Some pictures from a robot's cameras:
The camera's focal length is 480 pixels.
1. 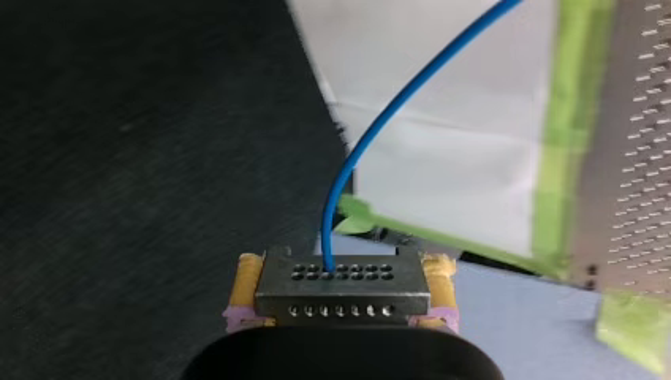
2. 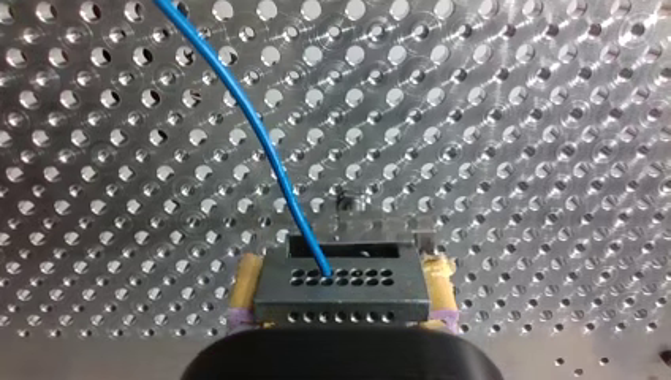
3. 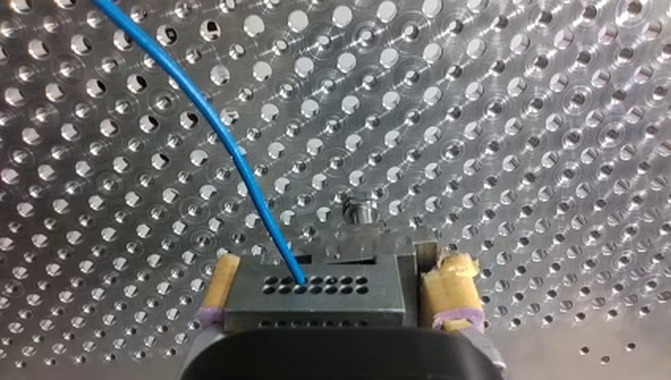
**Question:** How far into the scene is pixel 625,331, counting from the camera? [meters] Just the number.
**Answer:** 0.304

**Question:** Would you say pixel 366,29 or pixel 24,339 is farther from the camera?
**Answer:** pixel 24,339

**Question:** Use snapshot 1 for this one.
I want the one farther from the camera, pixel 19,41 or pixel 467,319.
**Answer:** pixel 467,319

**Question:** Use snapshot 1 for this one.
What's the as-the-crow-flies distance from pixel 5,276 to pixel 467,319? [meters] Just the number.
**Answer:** 0.602

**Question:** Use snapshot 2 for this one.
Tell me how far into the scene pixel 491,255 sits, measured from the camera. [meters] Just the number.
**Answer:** 0.278

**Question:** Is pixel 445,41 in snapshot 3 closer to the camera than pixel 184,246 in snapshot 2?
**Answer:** Yes.

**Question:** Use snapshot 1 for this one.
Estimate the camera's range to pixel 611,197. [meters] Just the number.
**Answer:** 0.487

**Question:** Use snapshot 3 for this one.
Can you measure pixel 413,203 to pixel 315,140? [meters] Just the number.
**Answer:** 0.064

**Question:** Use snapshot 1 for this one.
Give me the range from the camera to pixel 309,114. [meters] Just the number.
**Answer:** 0.641

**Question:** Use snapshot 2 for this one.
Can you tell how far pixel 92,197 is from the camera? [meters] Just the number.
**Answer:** 0.260

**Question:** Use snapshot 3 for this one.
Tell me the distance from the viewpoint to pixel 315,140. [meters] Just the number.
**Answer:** 0.242

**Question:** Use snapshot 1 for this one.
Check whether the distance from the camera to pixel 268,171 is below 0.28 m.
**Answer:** No.

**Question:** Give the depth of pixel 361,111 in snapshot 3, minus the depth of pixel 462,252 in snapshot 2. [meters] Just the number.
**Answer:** -0.042

